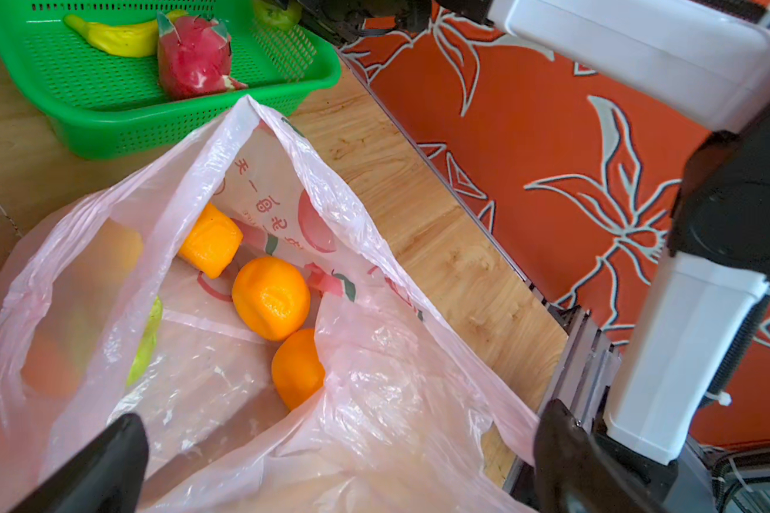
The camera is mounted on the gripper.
Before grasping the yellow-green fruit at [277, 13], what lateral and vertical alignment move is needed, in cm? Leave out the unit. Positive means right and up. -> -6.1, +7.0
The yellow-green fruit at [277, 13] is how far from the camera, in cm? Leave out the unit. -> 44.4
